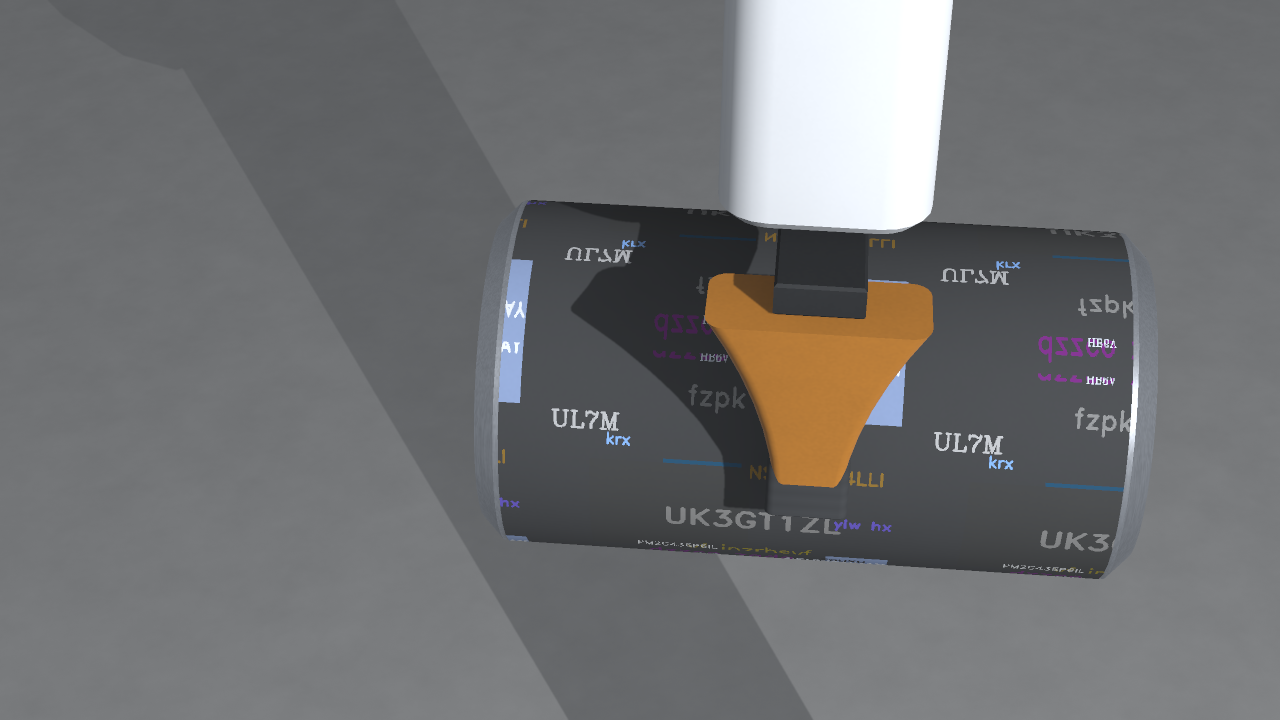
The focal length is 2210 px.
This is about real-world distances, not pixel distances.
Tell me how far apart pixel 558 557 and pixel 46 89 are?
1.272 m

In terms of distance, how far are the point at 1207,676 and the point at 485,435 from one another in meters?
1.669

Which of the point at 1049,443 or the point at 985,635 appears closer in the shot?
the point at 1049,443

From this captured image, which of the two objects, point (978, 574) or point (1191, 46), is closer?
point (978, 574)

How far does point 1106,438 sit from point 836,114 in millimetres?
82

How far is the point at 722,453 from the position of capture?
0.397 meters

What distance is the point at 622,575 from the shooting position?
2.115m

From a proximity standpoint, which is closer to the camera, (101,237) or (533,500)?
(533,500)

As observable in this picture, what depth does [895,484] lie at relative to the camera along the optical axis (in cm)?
39.6

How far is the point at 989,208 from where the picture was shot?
8.651ft

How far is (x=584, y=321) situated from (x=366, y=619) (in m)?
1.720

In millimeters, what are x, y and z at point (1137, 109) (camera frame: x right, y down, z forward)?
(633, -319, 2818)

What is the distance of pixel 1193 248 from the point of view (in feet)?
8.337

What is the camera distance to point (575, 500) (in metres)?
0.406

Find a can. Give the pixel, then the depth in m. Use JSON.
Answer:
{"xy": [932, 463], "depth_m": 0.394}

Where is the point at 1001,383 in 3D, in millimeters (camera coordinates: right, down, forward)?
(64, 4, 391)

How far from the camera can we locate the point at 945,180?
106.15 inches

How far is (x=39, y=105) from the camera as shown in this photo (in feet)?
9.784
